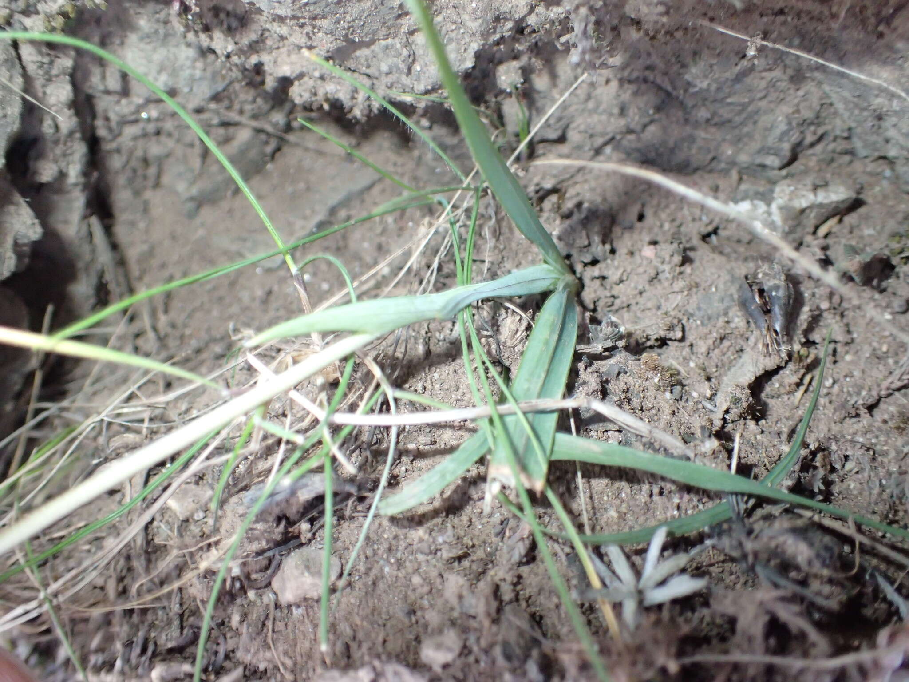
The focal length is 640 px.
| width across the small pebble at (302, 576) | 0.9 cm. |
| the small twig at (503, 409) span | 6.9 cm. |
| the broad green leaf at (413, 307) estimated length | 5.2 cm. |
| distance camera to the small pebble at (302, 576) | 11.6 cm. |
